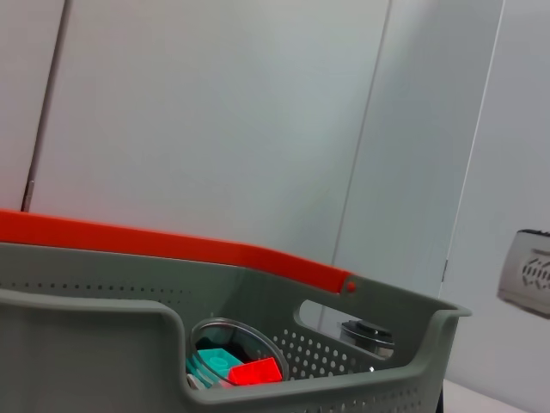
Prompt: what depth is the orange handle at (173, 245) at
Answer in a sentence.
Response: Along the camera's viewing axis, the orange handle at (173, 245) is 491 millimeters out.

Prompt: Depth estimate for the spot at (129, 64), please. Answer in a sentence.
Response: The distance from the camera to the spot at (129, 64) comes out to 449 millimeters.

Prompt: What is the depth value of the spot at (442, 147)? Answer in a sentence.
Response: Relative to the camera, the spot at (442, 147) sits at a depth of 893 millimeters.

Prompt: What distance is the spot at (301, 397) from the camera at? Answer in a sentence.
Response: The range from the camera to the spot at (301, 397) is 256 millimeters.

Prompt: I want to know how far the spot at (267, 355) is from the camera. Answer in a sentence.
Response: The spot at (267, 355) appears at a camera distance of 391 millimeters.

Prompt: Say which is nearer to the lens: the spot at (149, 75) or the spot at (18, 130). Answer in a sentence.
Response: In the comparison between the spot at (149, 75) and the spot at (18, 130), the closer to the camera is the spot at (18, 130).

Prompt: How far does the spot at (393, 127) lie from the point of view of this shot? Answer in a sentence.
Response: From the viewpoint of this photo, the spot at (393, 127) is 763 millimeters away.

